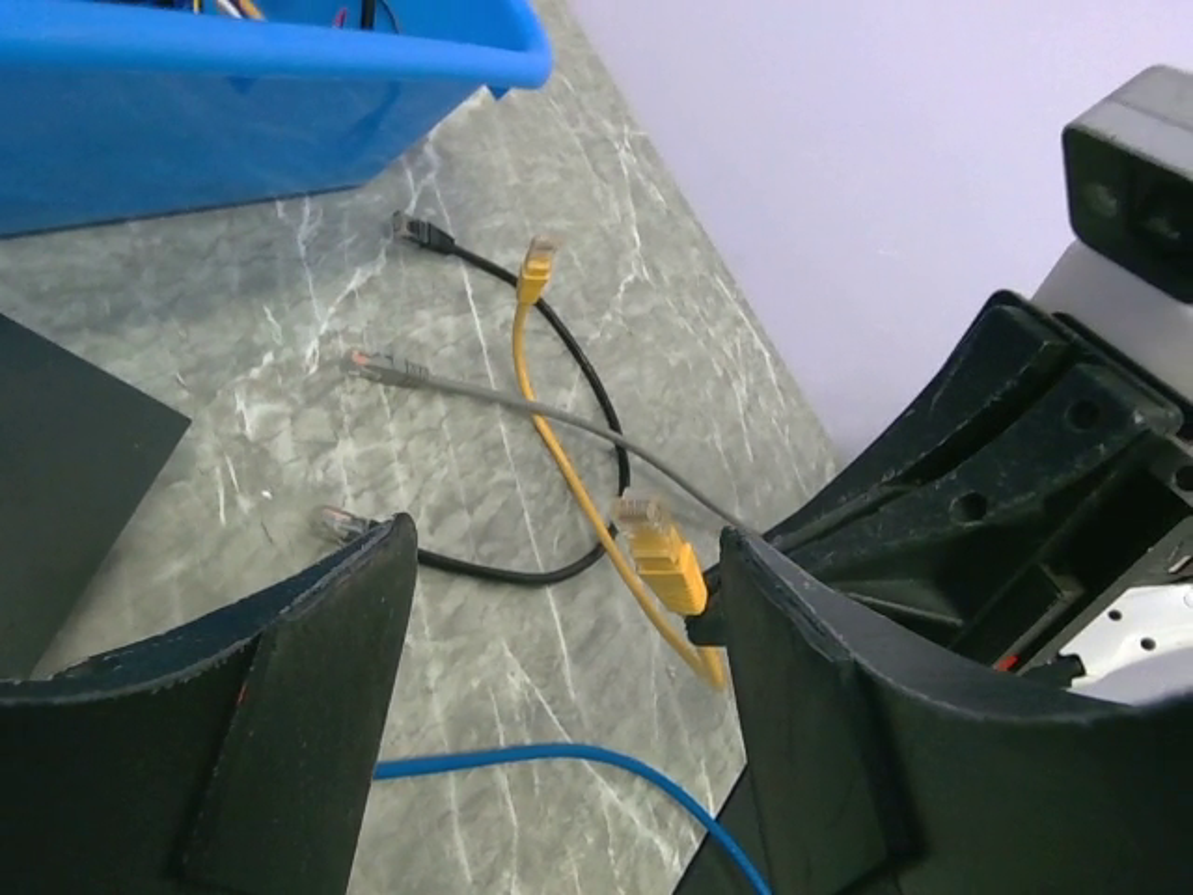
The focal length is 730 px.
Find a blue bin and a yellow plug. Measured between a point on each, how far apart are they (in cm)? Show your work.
Blue bin: at (138, 110), depth ≈ 22.7 cm
Yellow plug: at (664, 558), depth ≈ 17.8 cm
Difference across the image ≈ 20.8 cm
Depth difference = 22.7 - 17.8 = 4.9 cm
Total distance = √(difference across the image² + depth difference²) = √(20.8² + 4.9²) = 21.4 cm
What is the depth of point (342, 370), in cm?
34.8
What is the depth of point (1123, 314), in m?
0.186
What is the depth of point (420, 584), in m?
0.326
